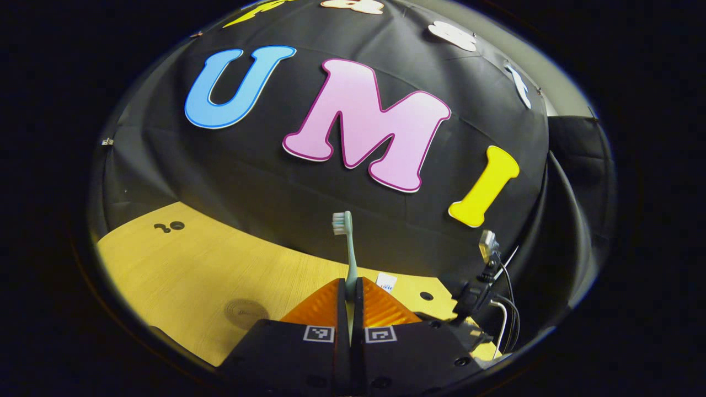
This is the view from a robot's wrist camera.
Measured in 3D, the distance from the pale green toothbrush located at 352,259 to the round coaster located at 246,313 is 28.7 cm.
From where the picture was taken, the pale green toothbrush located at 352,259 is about 14.6 cm away.
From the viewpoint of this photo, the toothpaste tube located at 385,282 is 52.0 cm away.
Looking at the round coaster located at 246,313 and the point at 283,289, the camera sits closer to the round coaster located at 246,313.
